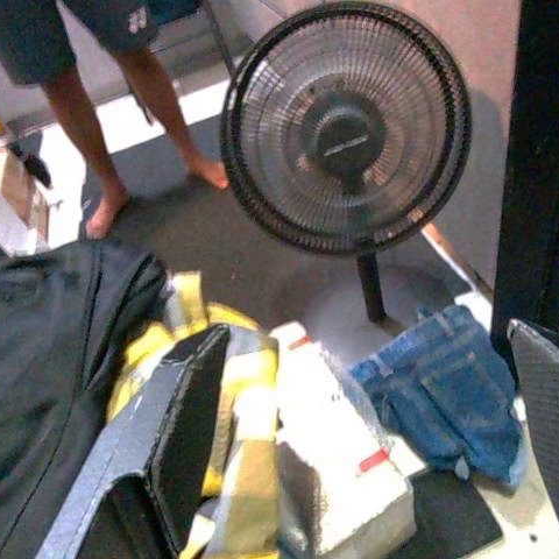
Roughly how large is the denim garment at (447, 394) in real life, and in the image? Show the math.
Actual size ≈ 29.4 cm
Edges: (400, 335), (517, 482)
Apparent size = √((517 − 400)² + (482 − 335)²) = 188 px
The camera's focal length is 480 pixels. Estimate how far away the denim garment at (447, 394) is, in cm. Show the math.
Distance from the camera = focal length × actual size / apparent size = 480 × 29.4 / 188 = 75.1 cm
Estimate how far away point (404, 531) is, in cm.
65.3
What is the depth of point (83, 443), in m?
0.27
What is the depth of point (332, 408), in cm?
63.7
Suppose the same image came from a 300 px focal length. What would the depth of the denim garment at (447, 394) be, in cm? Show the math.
Distance from the camera = focal length × actual size / apparent size = 300 × 29.4 / 188 = 46.9 cm
